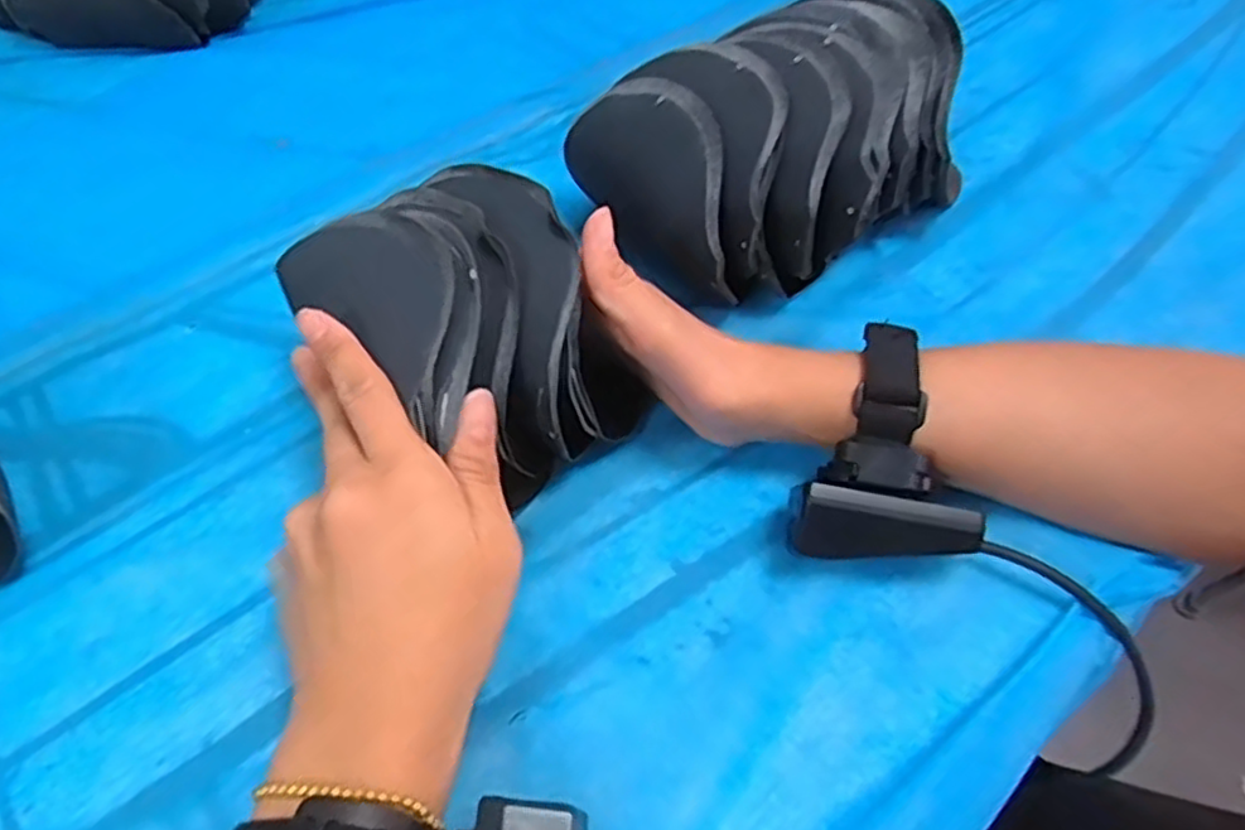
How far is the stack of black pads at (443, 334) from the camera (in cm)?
36.9
